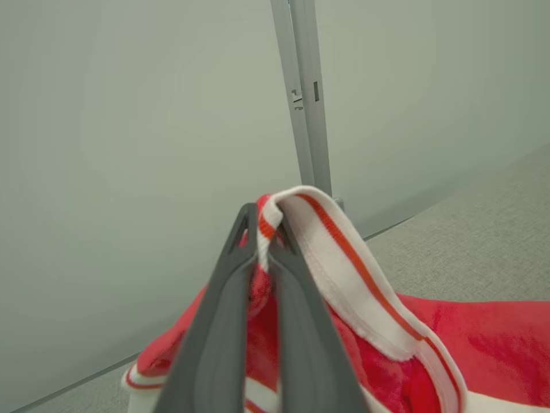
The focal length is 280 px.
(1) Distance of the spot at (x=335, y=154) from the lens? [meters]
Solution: Around 0.592 meters
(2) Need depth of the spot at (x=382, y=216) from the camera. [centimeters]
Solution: Around 74.1 centimeters
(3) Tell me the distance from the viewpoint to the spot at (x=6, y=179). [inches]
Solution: Around 14.0 inches
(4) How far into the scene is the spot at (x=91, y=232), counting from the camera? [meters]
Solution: Around 0.440 meters
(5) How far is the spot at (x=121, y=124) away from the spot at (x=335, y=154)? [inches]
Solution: Around 15.9 inches
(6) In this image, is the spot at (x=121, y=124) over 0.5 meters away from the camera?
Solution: Nope
